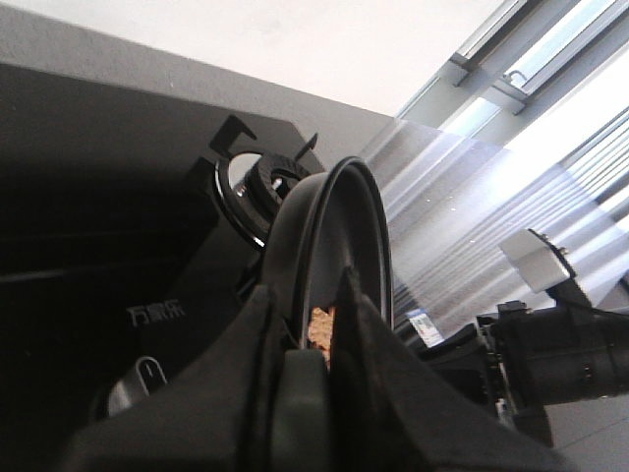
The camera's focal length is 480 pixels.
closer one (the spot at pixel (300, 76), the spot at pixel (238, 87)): The spot at pixel (238, 87)
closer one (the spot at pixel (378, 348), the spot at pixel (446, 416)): The spot at pixel (446, 416)
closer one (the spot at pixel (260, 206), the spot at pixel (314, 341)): The spot at pixel (314, 341)
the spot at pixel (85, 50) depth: 543 mm
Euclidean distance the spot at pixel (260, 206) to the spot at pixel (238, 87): 276 mm
